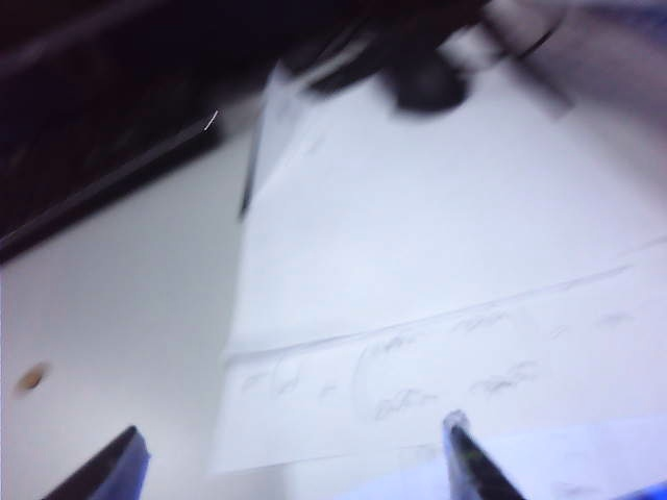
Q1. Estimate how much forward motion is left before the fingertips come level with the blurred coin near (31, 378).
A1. 0.163 m

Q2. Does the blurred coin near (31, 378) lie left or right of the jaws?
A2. left

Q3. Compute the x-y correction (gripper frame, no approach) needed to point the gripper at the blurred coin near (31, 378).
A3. left: 0.204 m; down: 0.163 m

